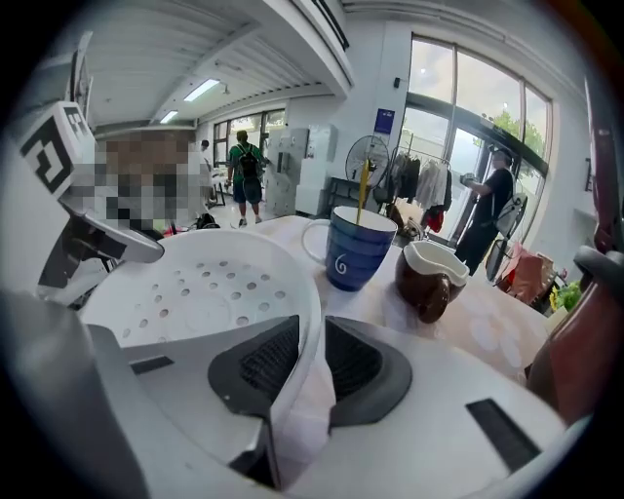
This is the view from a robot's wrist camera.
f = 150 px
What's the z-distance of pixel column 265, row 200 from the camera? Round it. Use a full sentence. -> Seen from the camera, pixel column 265, row 200 lies at a depth of 3.2 m.
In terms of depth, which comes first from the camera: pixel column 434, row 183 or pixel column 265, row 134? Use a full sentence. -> Of pixel column 434, row 183 and pixel column 265, row 134, nearest the camera position is pixel column 434, row 183.
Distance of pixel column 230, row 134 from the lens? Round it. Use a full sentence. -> From where the picture was taken, pixel column 230, row 134 is about 3.6 m away.
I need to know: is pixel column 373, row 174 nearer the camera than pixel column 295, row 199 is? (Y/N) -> Y
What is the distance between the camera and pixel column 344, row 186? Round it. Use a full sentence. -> The depth of pixel column 344, row 186 is 2.6 m.
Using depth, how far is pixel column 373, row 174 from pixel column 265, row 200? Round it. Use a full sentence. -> The Euclidean distance from pixel column 373, row 174 to pixel column 265, row 200 measures 2.3 m.
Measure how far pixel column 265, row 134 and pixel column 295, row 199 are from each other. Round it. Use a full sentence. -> In the real scene, pixel column 265, row 134 and pixel column 295, row 199 are separated by 2.2 m, point to point.
